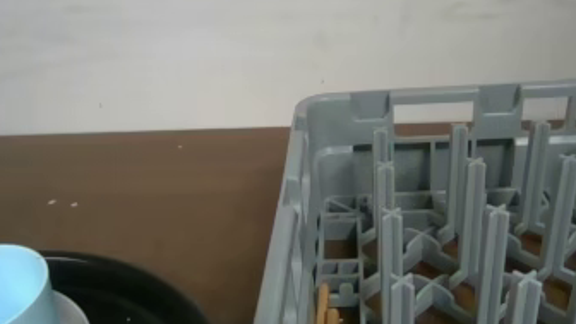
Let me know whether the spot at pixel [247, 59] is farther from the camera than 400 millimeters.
yes

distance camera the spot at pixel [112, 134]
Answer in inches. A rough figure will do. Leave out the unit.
26

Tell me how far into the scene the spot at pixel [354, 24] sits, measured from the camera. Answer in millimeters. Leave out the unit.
581

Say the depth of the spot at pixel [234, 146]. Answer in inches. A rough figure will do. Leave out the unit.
24

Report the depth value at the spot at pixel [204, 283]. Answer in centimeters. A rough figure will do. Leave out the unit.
40

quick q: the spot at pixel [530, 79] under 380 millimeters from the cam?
no

